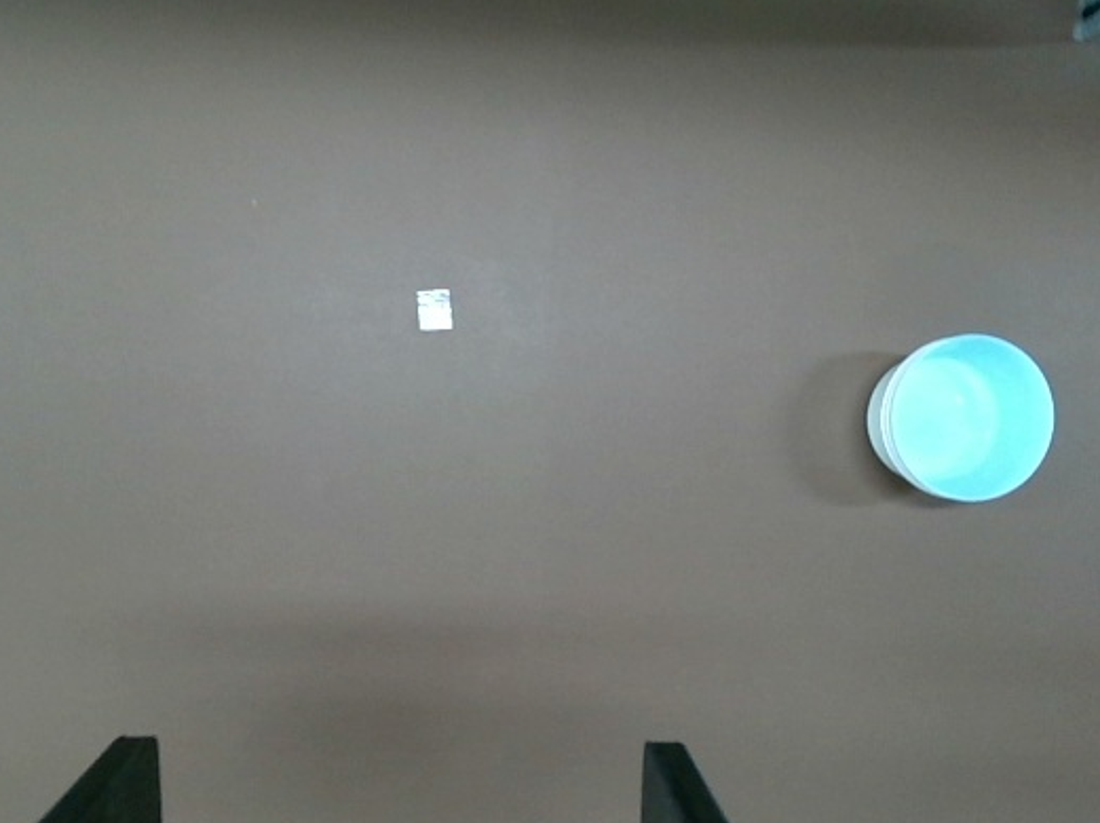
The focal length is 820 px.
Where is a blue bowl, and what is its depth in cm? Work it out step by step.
Pixel: (972, 414)
Opposite edges: (904, 480), (1029, 355)
Size in the image = √((1029 - 904)² + (480 - 355)²) = 177 px
Physical size ≈ 12.6 cm
Depth = focal length × physical size / size in the image = 820 × 12.6 / 177 = 58.4 cm
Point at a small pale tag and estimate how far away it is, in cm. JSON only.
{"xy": [433, 311], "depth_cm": 62.7}
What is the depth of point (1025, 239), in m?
0.632
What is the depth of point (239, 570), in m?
0.628
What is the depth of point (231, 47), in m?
0.623
